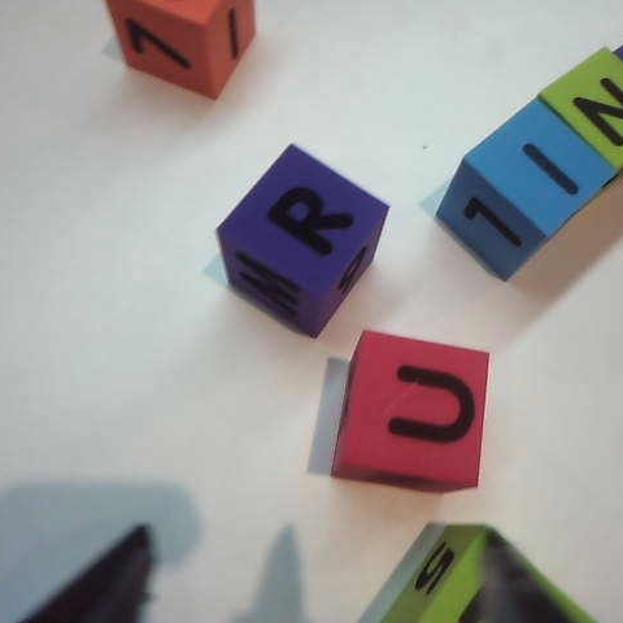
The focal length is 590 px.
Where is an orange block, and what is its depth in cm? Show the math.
Position in the image: (183, 38)
Edge pixels: (121, 49), (247, 49)
Size in pixels = 247 - 121 = 126 px
True size: about 6.2 cm
Distance = focal length * true size / size in pixels = 590 * 6.2 / 126 = 29.0 cm
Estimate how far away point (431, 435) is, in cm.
21.6
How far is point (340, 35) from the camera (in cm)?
33.5
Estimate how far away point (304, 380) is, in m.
0.27
